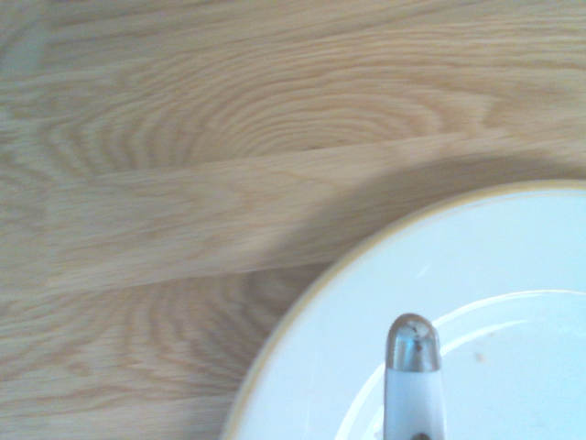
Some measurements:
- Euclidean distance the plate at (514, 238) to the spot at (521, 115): 61mm.
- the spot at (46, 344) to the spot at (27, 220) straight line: 54mm.
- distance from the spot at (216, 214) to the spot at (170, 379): 73mm.
